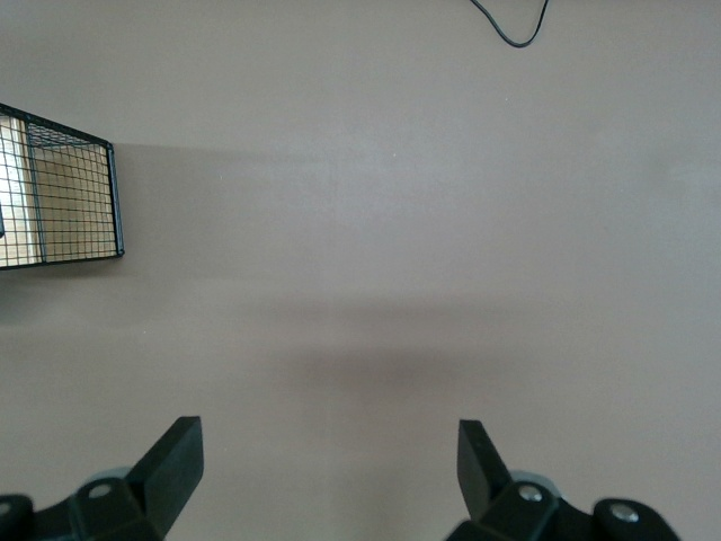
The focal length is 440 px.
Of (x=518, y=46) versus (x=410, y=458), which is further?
(x=410, y=458)

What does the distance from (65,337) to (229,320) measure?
9.46 inches

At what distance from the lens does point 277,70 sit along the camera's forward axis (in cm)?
57.7

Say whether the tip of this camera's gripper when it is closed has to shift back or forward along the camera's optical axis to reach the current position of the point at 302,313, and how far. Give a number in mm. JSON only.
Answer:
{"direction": "forward", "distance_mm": 445}

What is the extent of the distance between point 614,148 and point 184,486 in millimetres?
635

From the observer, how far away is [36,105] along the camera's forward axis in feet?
1.93

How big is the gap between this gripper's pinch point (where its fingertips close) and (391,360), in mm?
455

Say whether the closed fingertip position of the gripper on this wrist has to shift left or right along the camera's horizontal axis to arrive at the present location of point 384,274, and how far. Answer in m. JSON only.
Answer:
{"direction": "right", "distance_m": 0.040}

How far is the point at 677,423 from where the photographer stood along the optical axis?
61.2cm

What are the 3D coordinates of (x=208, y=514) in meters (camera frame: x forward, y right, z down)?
(0.641, -0.229, 0.359)

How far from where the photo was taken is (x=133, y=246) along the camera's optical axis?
1.987ft

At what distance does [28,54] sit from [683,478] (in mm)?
1083

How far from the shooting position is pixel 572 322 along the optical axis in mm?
602

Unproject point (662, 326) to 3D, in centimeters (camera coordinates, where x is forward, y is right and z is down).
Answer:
(59.9, 41.6, 7.5)

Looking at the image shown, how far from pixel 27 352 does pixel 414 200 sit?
594 millimetres

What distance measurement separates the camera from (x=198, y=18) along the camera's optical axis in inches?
22.53

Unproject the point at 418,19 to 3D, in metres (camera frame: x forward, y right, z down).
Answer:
(0.567, 0.072, -0.331)

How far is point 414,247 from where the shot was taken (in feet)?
1.96

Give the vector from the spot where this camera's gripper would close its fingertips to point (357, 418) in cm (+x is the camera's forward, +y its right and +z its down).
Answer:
(45.7, 0.3, 14.9)

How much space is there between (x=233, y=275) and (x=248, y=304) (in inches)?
1.79

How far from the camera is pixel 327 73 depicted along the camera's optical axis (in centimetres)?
57.6

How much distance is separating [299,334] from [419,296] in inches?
6.92

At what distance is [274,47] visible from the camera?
574 mm
